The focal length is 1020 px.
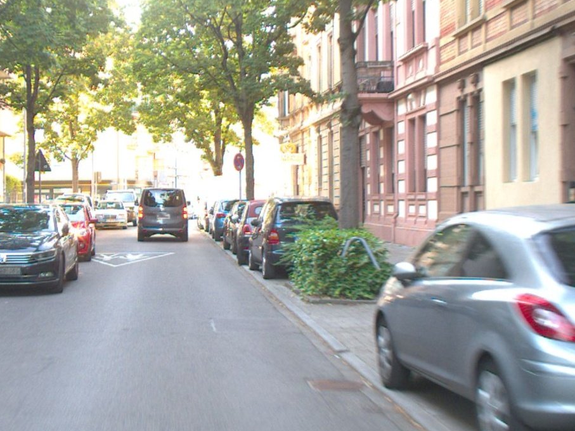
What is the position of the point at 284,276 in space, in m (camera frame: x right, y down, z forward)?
(-0.07, 1.20, 21.54)

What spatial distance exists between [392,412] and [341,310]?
6.70 m

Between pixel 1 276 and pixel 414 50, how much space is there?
1413 cm

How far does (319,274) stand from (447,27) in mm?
10703

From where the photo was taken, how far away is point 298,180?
172 feet

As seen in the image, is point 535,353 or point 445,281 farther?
point 445,281

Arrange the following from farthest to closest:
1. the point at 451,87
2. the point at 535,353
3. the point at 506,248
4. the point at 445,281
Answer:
the point at 451,87 > the point at 445,281 > the point at 506,248 > the point at 535,353

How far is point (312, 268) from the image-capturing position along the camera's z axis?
16.9m

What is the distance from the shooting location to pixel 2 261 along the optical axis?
1648 cm

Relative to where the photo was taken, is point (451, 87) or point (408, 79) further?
point (408, 79)

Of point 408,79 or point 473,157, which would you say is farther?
point 408,79

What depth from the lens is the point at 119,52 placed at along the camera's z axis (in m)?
51.1

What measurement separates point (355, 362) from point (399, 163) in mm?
19431

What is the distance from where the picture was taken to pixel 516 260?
6482 mm

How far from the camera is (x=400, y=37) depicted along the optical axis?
2911cm

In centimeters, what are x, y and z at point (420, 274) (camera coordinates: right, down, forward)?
(105, 45, 828)

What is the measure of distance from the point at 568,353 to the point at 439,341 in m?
1.68

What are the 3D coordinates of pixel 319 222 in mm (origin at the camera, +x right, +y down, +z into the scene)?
(566, 114, 18421)

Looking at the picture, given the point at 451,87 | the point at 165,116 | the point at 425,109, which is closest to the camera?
the point at 451,87

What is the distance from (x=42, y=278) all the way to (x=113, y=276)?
4595 mm

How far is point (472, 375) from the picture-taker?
7.06 metres

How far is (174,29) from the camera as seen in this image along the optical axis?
31001 mm

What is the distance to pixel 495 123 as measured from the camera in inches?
840
